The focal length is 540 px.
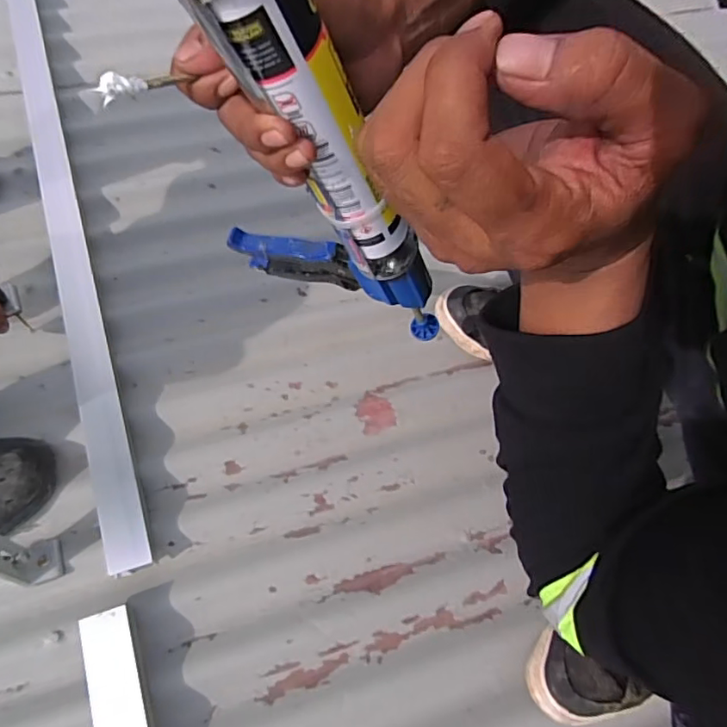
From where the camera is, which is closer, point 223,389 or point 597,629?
point 597,629

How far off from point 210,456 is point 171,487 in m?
0.056

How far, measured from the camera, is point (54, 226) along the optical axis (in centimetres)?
70.9

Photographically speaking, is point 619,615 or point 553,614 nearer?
point 619,615

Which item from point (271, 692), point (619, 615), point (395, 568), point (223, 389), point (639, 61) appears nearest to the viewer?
point (639, 61)

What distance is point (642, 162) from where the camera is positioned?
6.98 inches

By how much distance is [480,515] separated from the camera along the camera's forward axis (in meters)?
0.649

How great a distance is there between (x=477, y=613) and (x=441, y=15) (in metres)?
0.562

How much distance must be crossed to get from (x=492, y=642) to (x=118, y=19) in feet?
3.762

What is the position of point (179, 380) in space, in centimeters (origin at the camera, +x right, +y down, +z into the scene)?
(-23.5, 2.2, 67.9)

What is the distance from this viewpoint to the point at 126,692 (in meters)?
0.491

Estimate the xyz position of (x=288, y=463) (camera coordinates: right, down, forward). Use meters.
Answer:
(-0.091, 0.123, 0.648)

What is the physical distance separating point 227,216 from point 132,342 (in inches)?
9.77

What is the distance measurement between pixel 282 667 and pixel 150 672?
0.434 ft

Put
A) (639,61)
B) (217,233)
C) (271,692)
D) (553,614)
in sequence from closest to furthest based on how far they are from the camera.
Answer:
(639,61) < (553,614) < (271,692) < (217,233)

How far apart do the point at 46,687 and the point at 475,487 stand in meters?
0.504

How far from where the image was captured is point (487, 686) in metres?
0.569

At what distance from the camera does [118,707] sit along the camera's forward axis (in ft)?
1.581

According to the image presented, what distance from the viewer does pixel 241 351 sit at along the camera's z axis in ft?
2.323

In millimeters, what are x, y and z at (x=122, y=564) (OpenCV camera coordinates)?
(-248, 208, 539)

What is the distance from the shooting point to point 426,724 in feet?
1.776

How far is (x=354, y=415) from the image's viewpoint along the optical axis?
681 mm
